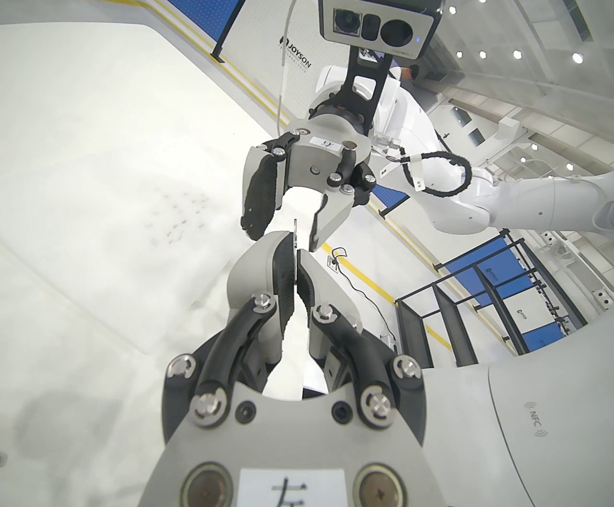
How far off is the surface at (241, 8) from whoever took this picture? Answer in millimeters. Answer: 2135
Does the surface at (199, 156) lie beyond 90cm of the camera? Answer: no
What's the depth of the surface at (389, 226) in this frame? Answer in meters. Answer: 3.650
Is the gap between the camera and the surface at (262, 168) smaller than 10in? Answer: yes
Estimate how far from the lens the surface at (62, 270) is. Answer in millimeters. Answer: 184
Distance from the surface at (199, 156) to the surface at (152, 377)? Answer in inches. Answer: 13.0
